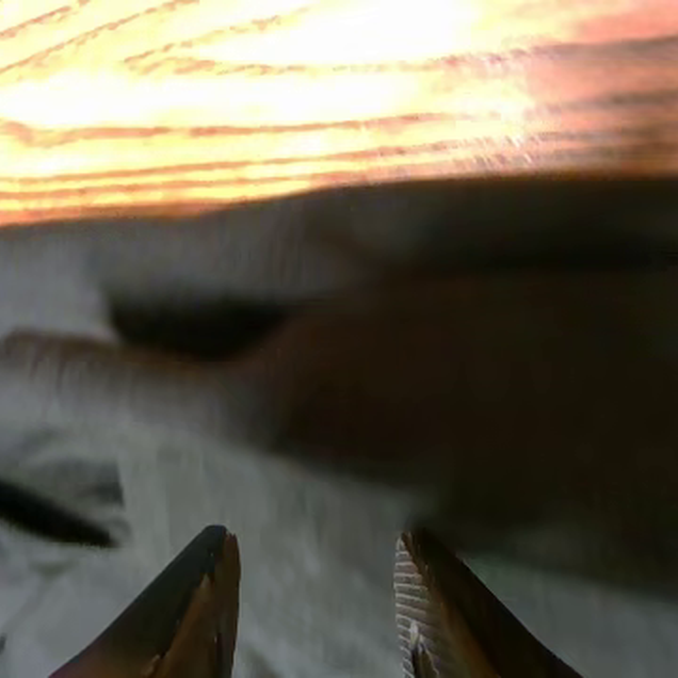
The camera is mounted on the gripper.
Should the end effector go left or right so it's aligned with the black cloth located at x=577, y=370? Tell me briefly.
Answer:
Going by the photo, right.
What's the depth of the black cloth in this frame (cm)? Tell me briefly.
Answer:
Roughly 11.0 cm from the viewpoint.
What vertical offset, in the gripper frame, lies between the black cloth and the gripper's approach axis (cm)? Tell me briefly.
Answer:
Go 2.0 cm up.
